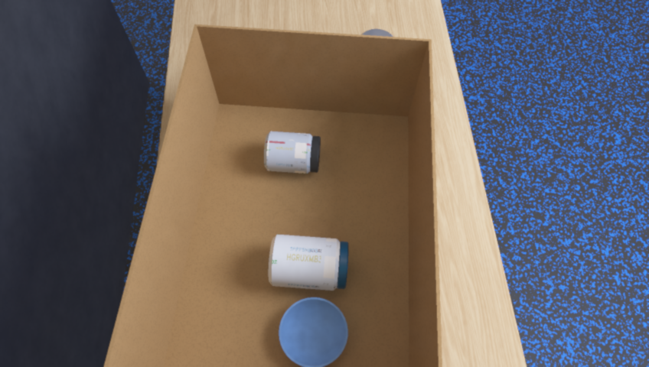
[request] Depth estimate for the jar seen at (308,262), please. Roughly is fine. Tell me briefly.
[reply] The depth is 79 cm.
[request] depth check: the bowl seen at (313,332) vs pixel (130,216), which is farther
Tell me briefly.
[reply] Pixel (130,216) lies farther out.
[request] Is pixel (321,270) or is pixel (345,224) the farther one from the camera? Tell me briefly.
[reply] Pixel (345,224) is more distant.
